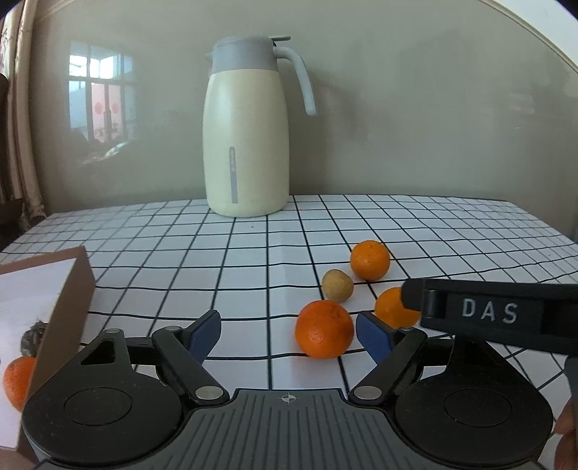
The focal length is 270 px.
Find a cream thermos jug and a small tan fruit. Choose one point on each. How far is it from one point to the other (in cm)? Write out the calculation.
Cream thermos jug: pixel (246, 145), depth ≈ 34.3 cm
Small tan fruit: pixel (337, 286), depth ≈ 21.5 cm
Difference across the image ≈ 19.6 cm
Depth difference = 34.3 − 21.5 = 12.8 cm
Total distance = √(difference across the image² + depth difference²) = √(19.6² + 12.8²) = 23.4 cm
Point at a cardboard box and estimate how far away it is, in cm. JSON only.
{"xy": [69, 289], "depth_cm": 16.3}
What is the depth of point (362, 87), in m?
0.436
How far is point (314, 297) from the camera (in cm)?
23.1
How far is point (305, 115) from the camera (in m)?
0.456
